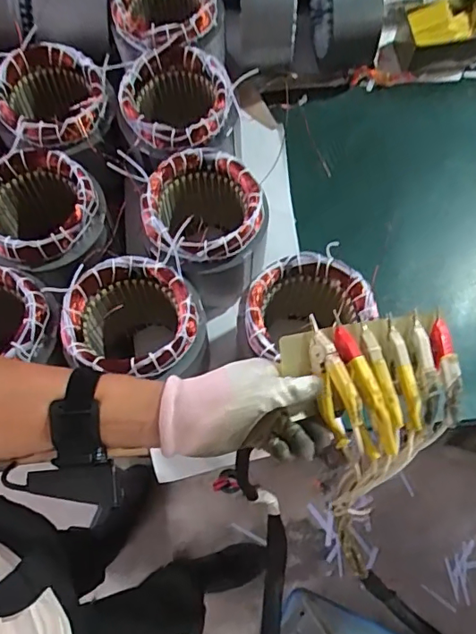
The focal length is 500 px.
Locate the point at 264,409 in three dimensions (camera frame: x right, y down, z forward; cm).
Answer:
(2.1, 7.5, 40.1)

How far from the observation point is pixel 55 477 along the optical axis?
15.02 inches

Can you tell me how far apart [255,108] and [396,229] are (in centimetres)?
29.7

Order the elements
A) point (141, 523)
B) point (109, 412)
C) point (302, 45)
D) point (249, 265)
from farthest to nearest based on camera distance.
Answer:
point (141, 523) > point (302, 45) > point (249, 265) > point (109, 412)

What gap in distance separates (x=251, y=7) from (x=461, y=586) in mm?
1421

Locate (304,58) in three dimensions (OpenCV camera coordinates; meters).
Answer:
(0.106, -0.409, 0.828)

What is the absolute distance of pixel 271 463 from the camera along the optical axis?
140.1 cm

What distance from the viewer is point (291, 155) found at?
80.1cm

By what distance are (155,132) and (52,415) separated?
1.325 ft

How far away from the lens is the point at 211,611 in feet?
4.118

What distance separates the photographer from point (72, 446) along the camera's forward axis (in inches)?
14.87

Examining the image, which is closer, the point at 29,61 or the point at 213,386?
the point at 213,386

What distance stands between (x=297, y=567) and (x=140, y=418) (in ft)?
3.581

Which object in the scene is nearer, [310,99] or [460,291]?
[460,291]

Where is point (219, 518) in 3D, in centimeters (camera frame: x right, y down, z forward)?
(-5.0, 54.4, 131.7)

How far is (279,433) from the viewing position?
439 mm

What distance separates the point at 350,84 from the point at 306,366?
62.9 cm

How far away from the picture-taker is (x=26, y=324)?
0.535 metres

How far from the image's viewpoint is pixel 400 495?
4.487ft

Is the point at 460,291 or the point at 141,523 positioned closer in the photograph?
the point at 460,291

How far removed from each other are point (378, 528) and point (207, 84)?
1.164 metres

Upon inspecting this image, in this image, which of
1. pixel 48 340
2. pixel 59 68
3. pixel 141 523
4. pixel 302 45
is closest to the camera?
pixel 48 340

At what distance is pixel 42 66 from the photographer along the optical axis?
688mm
